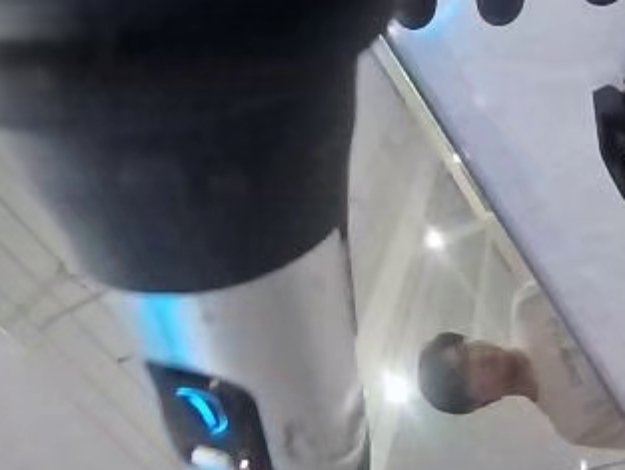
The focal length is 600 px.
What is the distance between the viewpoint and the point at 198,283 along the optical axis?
0.07m

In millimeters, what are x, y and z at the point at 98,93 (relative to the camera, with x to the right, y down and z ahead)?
(-18, -12, 54)

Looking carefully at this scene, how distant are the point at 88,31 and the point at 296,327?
0.04 meters

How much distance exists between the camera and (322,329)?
2.97 inches

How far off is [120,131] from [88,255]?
14 millimetres

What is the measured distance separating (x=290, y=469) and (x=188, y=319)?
0.03m

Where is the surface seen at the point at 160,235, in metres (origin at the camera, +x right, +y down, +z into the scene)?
(-0.014, 0.000, 0.062)

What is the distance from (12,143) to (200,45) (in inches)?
0.73

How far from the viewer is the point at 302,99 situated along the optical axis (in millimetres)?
60

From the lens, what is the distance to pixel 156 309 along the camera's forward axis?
67 millimetres

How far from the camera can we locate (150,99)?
5.4 centimetres

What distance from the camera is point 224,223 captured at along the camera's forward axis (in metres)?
0.06

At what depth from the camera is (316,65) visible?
0.195 feet

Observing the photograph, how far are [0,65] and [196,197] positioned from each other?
1.9 centimetres

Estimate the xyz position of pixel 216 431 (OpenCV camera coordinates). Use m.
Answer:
(-0.011, 0.023, 0.078)

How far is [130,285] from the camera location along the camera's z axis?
2.54 inches

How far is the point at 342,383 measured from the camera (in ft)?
0.27
